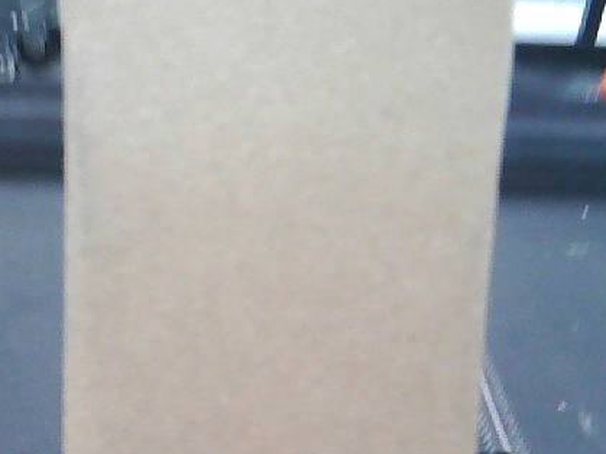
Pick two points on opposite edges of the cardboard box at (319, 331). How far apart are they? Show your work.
True size: about 4.8 cm
Edge pixels: (65, 331), (483, 331)
Size in pixels = 483 - 65 = 418 px
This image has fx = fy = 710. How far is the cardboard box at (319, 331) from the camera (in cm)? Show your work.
Depth = focal length * true size / size in pixels = 710 * 4.8 / 418 = 8.2 cm
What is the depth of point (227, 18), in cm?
7.8
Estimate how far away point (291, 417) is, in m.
0.082
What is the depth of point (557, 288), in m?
0.713
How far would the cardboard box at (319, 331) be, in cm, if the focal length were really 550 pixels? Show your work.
Depth = focal length * true size / size in pixels = 550 * 4.8 / 418 = 6.3 cm
